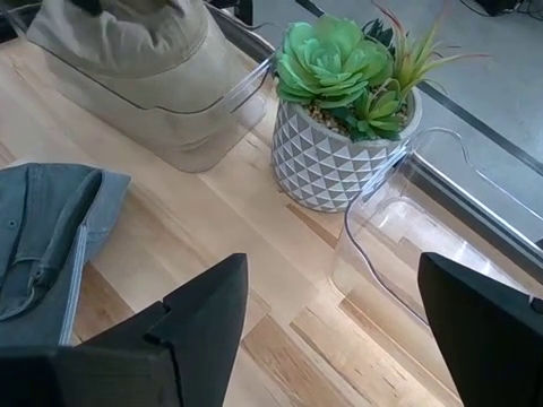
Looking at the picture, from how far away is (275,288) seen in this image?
361mm

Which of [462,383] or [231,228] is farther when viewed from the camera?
[231,228]

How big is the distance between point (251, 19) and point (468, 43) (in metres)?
1.932

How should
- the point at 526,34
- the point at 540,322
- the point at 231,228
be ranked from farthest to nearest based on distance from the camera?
the point at 526,34 > the point at 231,228 > the point at 540,322

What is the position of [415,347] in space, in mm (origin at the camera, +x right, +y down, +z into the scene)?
(139, 139, 342)

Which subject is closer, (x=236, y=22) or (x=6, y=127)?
(x=6, y=127)

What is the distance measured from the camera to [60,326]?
27.2 cm

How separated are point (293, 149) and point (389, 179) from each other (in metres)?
0.154

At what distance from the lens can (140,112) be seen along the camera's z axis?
0.386 metres

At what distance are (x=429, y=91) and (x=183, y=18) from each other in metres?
1.669

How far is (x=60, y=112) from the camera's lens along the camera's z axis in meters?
0.448

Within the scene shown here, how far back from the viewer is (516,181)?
1.516 meters

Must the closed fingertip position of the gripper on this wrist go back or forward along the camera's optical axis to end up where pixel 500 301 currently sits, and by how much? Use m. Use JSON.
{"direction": "back", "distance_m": 0.038}

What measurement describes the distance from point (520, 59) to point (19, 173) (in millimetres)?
2457

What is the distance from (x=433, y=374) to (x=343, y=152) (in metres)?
0.225

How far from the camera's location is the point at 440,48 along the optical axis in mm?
1950

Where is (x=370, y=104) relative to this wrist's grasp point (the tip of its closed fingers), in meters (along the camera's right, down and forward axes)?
(0.062, -0.101, 0.191)

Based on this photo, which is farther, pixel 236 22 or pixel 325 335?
pixel 236 22

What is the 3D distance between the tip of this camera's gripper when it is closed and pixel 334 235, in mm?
294

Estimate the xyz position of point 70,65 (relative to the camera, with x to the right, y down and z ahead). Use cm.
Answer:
(-19.7, -13.7, 38.0)

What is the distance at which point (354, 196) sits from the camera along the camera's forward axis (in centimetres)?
37.9

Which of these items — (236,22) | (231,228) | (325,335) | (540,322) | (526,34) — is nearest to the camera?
(540,322)

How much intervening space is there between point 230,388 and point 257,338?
46 mm

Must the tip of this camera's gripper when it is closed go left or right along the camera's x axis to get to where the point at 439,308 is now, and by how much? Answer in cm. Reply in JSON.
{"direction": "right", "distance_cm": 2.2}

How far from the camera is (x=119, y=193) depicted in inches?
13.31

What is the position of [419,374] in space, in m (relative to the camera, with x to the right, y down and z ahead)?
(0.138, 0.160, 0.330)

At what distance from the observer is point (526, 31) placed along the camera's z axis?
213.7 cm
